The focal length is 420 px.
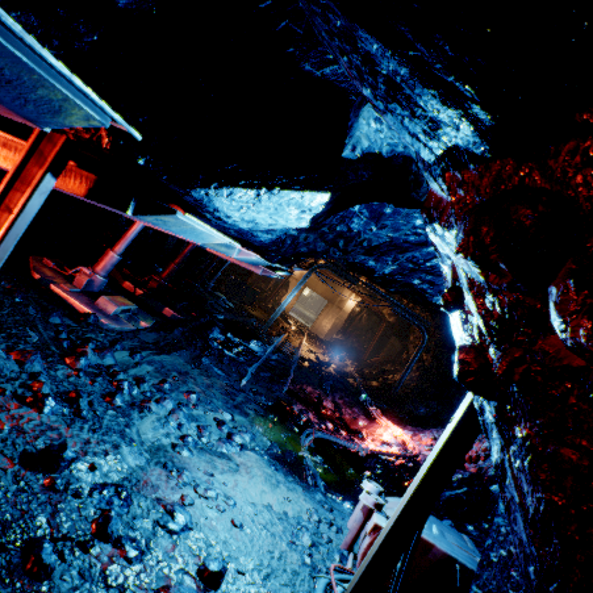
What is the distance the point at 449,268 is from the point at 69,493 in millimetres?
2881

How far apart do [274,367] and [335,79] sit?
9.23 metres

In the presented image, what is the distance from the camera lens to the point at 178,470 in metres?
3.91

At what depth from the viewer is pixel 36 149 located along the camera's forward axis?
8.07 feet

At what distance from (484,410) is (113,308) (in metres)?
5.98

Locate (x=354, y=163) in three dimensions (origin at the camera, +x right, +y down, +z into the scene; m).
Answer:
(0.99, -2.34, 7.85)

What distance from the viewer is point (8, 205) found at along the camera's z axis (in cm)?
247

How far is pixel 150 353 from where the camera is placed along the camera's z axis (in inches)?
253

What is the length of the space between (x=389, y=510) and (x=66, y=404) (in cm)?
373

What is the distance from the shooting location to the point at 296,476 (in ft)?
19.0

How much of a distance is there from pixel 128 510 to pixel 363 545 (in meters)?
2.58

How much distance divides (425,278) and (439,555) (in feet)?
15.1

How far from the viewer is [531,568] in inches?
67.6

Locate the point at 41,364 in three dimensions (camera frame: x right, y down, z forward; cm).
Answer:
(-248, 66, 382)

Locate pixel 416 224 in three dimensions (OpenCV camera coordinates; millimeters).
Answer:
(1917, -1153, 7216)

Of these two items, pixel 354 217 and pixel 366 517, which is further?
pixel 354 217

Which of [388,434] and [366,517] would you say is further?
[388,434]

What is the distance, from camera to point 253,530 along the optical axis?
3.82m

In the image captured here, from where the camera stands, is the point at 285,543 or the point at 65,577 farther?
the point at 285,543

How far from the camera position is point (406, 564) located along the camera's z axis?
12.0 ft

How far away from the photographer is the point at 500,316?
61.2 inches

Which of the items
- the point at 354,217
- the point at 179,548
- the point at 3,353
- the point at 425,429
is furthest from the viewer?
the point at 425,429

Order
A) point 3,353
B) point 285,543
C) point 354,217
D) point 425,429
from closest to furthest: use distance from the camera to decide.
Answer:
point 3,353, point 285,543, point 354,217, point 425,429
